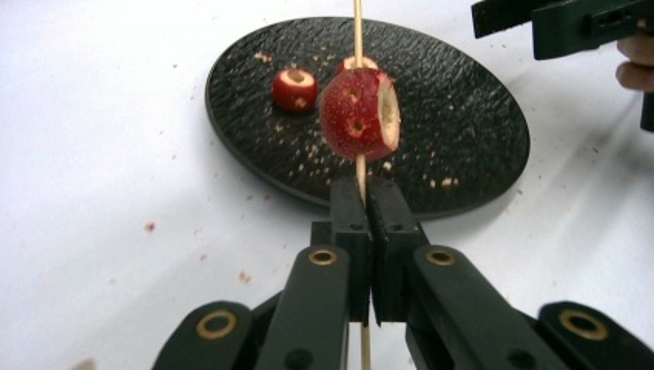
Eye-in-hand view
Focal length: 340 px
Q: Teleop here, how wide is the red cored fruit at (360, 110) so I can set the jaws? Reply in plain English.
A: The red cored fruit at (360, 110) is roughly 21 millimetres across.
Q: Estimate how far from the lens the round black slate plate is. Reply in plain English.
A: The distance from the camera to the round black slate plate is 197 millimetres.
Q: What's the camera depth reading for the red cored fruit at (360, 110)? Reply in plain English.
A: From the lens, the red cored fruit at (360, 110) is about 82 millimetres away.
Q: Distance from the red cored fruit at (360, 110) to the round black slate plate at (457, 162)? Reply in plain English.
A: The 3D distance between the round black slate plate at (457, 162) and the red cored fruit at (360, 110) comes to 134 millimetres.
